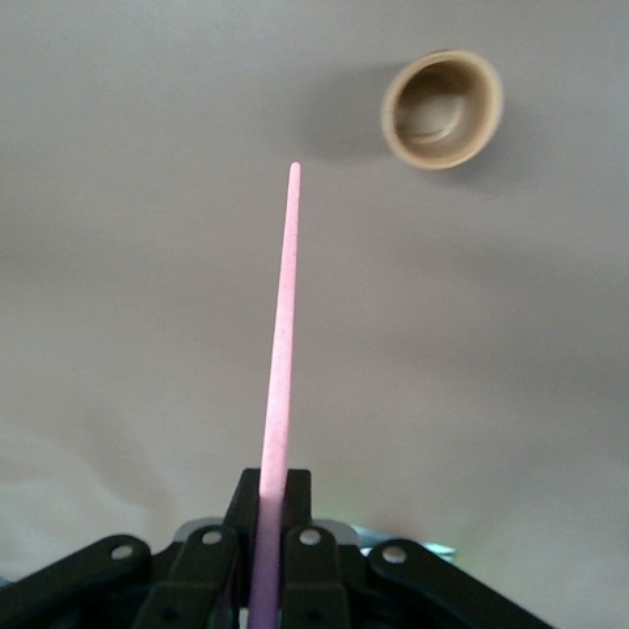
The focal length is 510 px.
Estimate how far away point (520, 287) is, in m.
0.539
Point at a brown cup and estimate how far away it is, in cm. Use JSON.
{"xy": [443, 101], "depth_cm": 46.7}
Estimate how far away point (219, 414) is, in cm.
64.3
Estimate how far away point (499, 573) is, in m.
0.703
